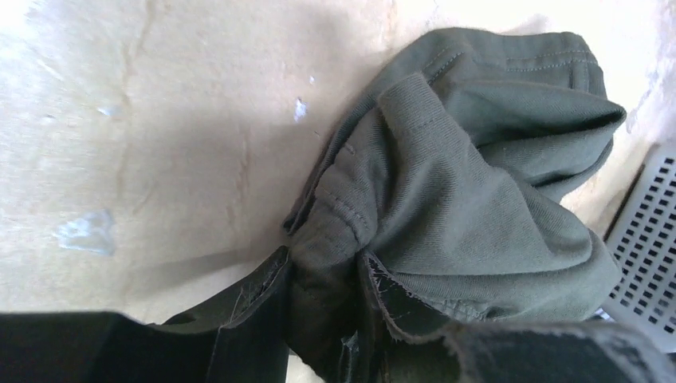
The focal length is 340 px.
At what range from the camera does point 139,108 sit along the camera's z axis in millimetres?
107

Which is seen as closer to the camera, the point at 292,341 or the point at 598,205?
the point at 292,341

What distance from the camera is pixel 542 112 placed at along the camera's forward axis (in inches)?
6.98

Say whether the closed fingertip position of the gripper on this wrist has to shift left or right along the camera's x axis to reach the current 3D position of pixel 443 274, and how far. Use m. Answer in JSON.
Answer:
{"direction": "right", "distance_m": 0.054}

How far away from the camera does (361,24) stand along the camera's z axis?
0.136m

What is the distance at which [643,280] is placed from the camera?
356 mm

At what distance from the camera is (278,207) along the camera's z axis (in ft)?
0.487

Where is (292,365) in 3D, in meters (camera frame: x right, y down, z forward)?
(-0.029, 0.097, 0.194)

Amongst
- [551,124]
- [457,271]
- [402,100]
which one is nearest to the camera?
[402,100]

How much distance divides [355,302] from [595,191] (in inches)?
12.71

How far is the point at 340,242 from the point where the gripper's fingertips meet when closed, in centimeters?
1.8

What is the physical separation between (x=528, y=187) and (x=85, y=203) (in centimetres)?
20.3

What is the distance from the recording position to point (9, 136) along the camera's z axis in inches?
3.68

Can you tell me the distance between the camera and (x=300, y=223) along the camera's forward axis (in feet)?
0.501

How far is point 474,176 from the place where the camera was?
148 millimetres

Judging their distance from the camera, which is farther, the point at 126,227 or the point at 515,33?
the point at 515,33

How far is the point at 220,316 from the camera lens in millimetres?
73

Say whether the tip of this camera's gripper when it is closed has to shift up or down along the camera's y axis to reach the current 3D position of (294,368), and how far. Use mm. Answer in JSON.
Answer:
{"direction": "down", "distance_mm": 74}

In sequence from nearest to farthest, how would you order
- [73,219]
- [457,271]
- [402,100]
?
[73,219]
[402,100]
[457,271]

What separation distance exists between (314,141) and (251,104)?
0.031 metres

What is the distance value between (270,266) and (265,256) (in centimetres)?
4.5

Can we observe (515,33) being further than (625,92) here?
No

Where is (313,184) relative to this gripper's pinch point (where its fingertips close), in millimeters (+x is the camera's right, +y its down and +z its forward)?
(-5, -29, 1)

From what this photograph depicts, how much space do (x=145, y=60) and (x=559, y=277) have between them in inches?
8.86

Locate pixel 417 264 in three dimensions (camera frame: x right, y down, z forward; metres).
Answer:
(0.032, 0.030, 0.147)

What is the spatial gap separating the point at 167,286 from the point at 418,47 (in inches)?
5.77

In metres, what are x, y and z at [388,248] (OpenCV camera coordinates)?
(0.020, 0.023, 0.148)
